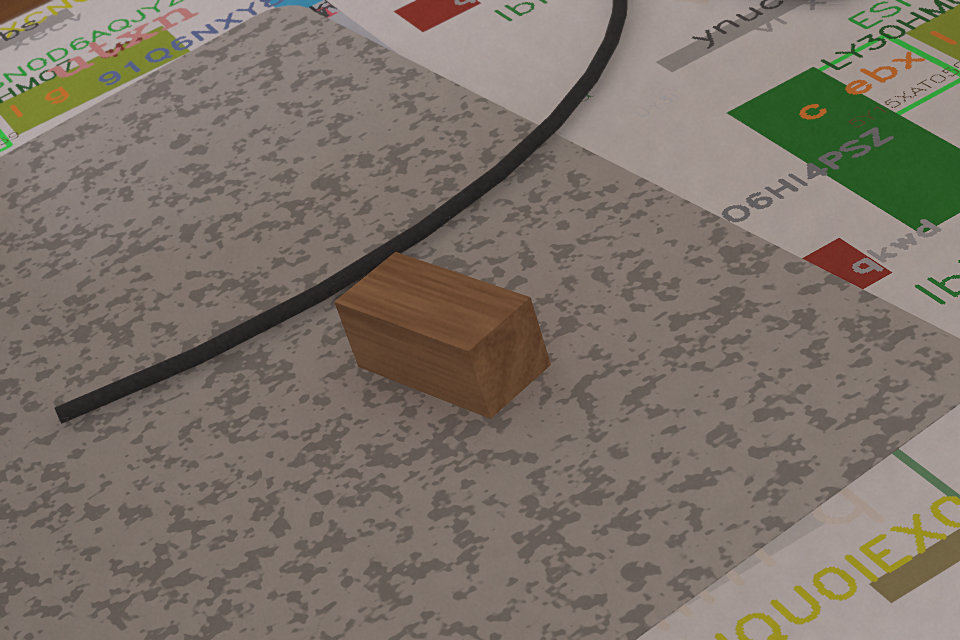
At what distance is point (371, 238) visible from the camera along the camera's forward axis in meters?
0.66

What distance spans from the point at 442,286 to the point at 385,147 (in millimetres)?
126

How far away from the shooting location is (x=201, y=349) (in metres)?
0.63

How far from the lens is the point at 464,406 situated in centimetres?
58.1

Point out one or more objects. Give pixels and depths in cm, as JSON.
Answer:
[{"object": "block", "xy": [444, 333], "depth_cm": 57.1}]

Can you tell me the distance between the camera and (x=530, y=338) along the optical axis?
0.58 m

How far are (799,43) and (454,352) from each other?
0.622 ft

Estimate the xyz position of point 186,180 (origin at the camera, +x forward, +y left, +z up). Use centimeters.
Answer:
(72.1, 9.7, 4.6)

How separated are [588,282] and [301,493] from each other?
10.5 cm

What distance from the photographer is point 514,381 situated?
57.8cm

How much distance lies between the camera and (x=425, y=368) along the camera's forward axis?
22.97 inches

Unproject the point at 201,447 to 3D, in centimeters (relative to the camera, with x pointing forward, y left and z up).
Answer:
(59.9, 7.7, -3.5)

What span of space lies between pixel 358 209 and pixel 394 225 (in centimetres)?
1.8

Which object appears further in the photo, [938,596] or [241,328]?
[241,328]

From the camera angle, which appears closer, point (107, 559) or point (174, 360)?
point (107, 559)

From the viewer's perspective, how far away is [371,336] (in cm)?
59.4

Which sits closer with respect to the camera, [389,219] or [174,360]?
[174,360]

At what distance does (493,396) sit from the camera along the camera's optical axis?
22.58 inches
